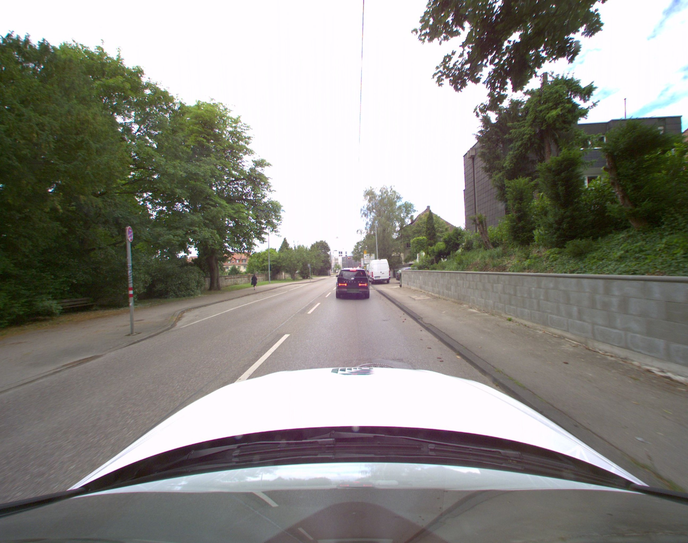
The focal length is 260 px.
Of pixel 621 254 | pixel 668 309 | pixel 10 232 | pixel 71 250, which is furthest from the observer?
pixel 71 250

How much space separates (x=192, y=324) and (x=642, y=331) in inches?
413

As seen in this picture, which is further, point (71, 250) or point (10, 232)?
point (71, 250)

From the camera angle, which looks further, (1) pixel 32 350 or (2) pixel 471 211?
(2) pixel 471 211

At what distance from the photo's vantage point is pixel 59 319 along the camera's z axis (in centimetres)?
1035

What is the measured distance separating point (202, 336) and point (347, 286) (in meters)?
7.93

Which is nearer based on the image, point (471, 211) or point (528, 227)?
point (528, 227)

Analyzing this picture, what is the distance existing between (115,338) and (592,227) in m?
15.3

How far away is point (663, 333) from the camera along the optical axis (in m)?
3.35

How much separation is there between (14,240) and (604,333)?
1730 cm

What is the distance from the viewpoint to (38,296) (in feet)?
31.6

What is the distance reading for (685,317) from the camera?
10.2ft

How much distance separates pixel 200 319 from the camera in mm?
9574

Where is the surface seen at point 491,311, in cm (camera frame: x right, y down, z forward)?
(415, 118, 745)

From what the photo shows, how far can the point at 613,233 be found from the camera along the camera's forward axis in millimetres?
7094

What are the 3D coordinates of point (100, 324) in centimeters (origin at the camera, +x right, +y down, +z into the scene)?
(-852, 185, 883)

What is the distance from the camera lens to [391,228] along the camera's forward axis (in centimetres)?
4016

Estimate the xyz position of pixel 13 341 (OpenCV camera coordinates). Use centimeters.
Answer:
(-894, 188, 685)

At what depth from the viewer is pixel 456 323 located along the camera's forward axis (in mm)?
6513

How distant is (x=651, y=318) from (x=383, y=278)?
23.7 meters

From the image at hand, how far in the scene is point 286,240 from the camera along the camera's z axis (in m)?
75.5

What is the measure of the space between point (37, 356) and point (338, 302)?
29.7 ft

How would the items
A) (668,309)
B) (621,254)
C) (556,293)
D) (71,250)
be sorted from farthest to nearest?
(71,250) > (621,254) > (556,293) > (668,309)
